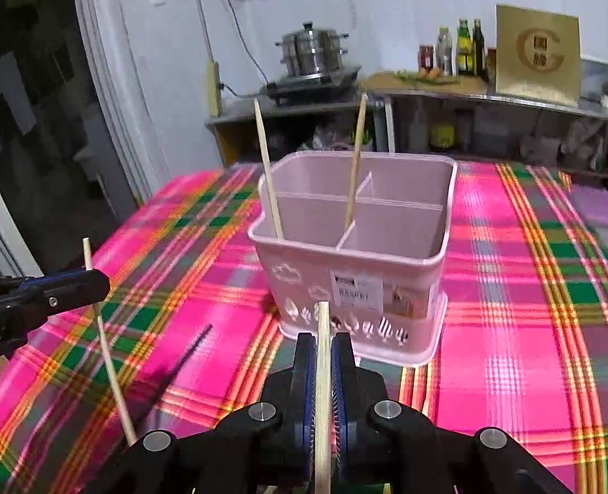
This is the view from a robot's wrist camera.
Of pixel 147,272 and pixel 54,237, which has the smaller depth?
Should be pixel 147,272.
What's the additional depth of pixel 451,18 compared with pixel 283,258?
Pixel 451,18 sits 85.6 cm further back.
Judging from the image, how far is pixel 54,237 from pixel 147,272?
About 276.4 cm.
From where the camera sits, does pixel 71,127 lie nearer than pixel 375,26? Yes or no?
no
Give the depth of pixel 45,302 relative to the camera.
That's 13.3 cm.
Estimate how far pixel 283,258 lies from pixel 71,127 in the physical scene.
About 324.7 cm apart.
